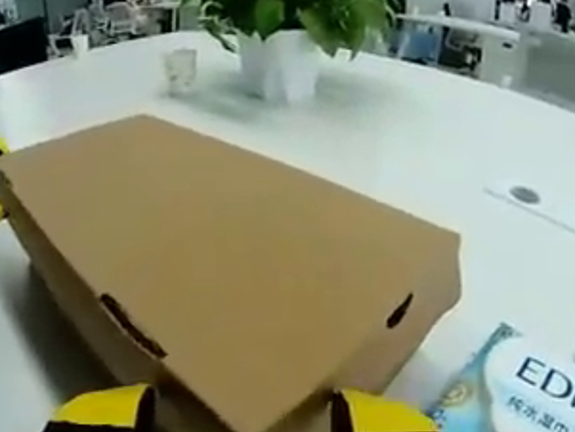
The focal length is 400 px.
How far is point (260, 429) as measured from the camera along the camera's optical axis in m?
0.096

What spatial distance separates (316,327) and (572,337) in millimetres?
249

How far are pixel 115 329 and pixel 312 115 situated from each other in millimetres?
546

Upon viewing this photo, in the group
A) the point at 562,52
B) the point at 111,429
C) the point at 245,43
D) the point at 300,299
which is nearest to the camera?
the point at 111,429

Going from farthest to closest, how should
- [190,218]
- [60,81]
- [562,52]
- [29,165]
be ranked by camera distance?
[562,52], [60,81], [29,165], [190,218]

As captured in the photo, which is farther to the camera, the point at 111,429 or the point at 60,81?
the point at 60,81

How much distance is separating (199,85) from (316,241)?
71.9 centimetres

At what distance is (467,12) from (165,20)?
161.73 inches

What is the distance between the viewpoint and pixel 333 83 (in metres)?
0.828

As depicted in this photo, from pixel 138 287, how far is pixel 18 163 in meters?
0.171

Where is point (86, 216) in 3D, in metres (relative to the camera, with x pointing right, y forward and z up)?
(-0.096, 0.178, -0.001)

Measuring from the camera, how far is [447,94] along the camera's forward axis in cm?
79.8

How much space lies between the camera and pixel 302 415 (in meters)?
0.109

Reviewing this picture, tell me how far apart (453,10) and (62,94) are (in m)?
5.191

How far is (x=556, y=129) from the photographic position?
0.662m

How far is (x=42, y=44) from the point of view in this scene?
7.171 feet

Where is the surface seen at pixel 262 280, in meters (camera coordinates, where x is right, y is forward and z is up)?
(-0.009, 0.146, -0.023)

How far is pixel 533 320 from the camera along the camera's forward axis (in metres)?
0.263

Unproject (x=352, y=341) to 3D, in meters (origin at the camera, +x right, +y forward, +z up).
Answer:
(0.021, 0.123, -0.039)

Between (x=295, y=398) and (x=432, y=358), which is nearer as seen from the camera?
(x=295, y=398)

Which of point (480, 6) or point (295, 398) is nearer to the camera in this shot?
point (295, 398)

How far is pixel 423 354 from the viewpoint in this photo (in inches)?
9.58

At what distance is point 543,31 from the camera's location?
138.3 cm
